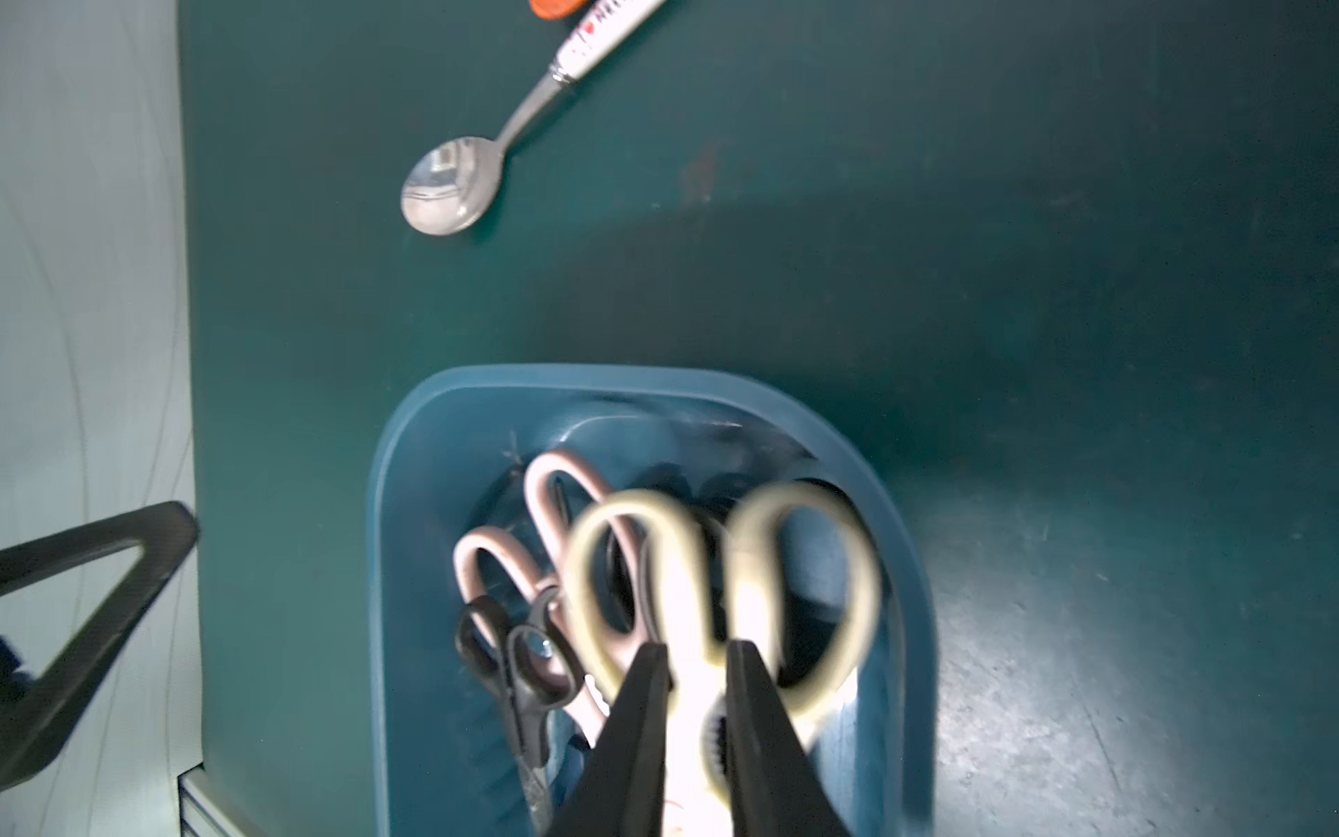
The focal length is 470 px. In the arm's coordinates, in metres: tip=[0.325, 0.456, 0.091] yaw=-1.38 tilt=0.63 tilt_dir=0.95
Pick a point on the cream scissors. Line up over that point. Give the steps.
Cream scissors: pixel (677, 572)
Spot straight below the gripper: (735, 611)
Gap right in the image ≈ -0.016 m
Gap up in the image ≈ 0.009 m
Image right, in the arm's axes = (cos(yaw), sin(yaw)) = (cos(-1.38), sin(-1.38)) = (0.190, -0.982)
Image up, in the arm's axes = (-sin(yaw), cos(yaw)) = (0.982, 0.190)
Move = gap right × image right + gap up × image up = -0.016 × (0.190, -0.982) + 0.009 × (0.982, 0.190) = (0.006, 0.017) m
New position = tip + move = (0.325, 0.456) + (0.006, 0.017) = (0.331, 0.473) m
Length of the move = √(0.006² + 0.017²) = 0.018 m
Lined up already (within 0.02 m)? 0.018 < 0.02, so yes
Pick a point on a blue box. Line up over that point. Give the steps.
Blue box: pixel (395, 523)
Spot straight below the gripper: (735, 611)
Gap right in the image ≈ -0.105 m
Gap up in the image ≈ 0.017 m
Image right, in the arm's axes = (cos(yaw), sin(yaw)) = (cos(-1.38), sin(-1.38)) = (0.190, -0.982)
Image up, in the arm's axes = (-sin(yaw), cos(yaw)) = (0.982, 0.190)
Move = gap right × image right + gap up × image up = -0.105 × (0.190, -0.982) + 0.017 × (0.982, 0.190) = (-0.003, 0.106) m
New position = tip + move = (0.325, 0.456) + (-0.003, 0.106) = (0.322, 0.562) m
Length of the move = √((-0.003)² + 0.106²) = 0.106 m
Lined up already (within 0.02 m)? 0.106 ≥ 0.02, so no
